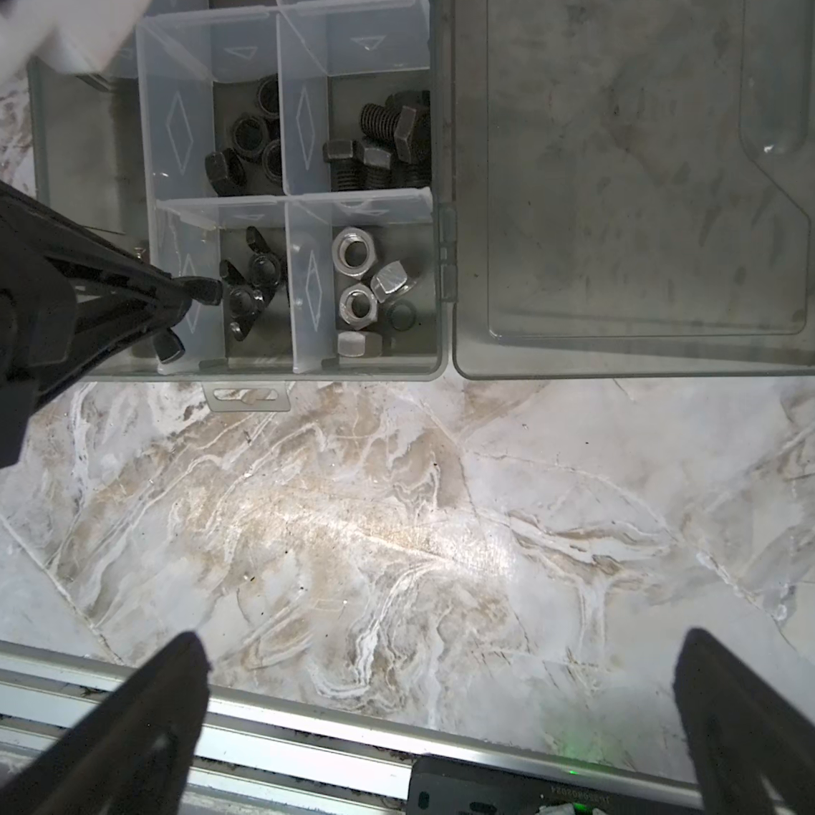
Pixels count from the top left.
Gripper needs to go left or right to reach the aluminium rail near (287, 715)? Left, judging by the image.
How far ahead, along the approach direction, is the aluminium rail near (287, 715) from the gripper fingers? Around 119 mm forward.
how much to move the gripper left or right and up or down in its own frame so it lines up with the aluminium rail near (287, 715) Move the gripper 94 mm left and 218 mm down.
